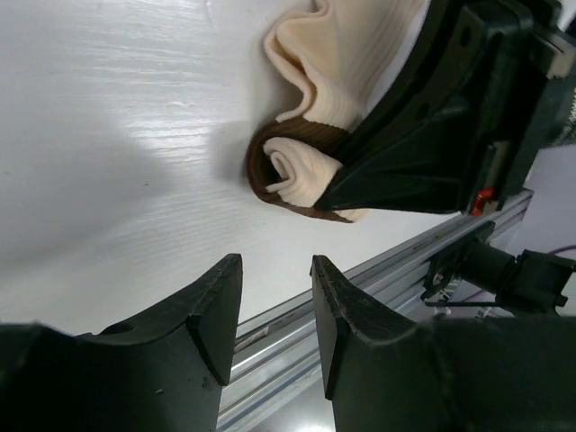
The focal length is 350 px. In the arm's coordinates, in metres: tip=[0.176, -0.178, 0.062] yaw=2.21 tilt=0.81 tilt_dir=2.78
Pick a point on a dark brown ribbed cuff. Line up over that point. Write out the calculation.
Dark brown ribbed cuff: at (325, 137)
Spot straight below the gripper: (205, 212)
Offset right in the picture ≈ 0.067 m
Offset up in the picture ≈ 0.033 m
Picture right, in the arm's axes = (cos(yaw), sin(yaw)) = (cos(2.21), sin(2.21)) = (-0.597, 0.803)
Picture up, in the arm's axes = (-sin(yaw), cos(yaw)) = (-0.803, -0.597)
Move = offset right × picture right + offset up × picture up = 0.067 × (-0.597, 0.803) + 0.033 × (-0.803, -0.597) = (-0.066, 0.034) m
Goal = tip + move = (0.176, -0.178) + (-0.066, 0.034) = (0.110, -0.144) m
Length of the move = √((-0.066)² + 0.034²) = 0.074 m
Lined up before moving (within 0.02 m)? 0.074 ≥ 0.02, so no
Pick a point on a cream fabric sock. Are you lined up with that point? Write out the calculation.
Cream fabric sock: at (335, 49)
Spot straight below the gripper: (205, 212)
Offset right in the picture ≈ 0.081 m
Offset up in the picture ≈ 0.078 m
Picture right, in the arm's axes = (cos(yaw), sin(yaw)) = (cos(2.21), sin(2.21)) = (-0.597, 0.803)
Picture up, in the arm's axes = (-sin(yaw), cos(yaw)) = (-0.803, -0.597)
Move = offset right × picture right + offset up × picture up = 0.081 × (-0.597, 0.803) + 0.078 × (-0.803, -0.597) = (-0.111, 0.018) m
Goal = tip + move = (0.176, -0.178) + (-0.111, 0.018) = (0.065, -0.160) m
Length of the move = √((-0.111)² + 0.018²) = 0.112 m
Lined up (within 0.02 m)? 0.112 ≥ 0.02, so no
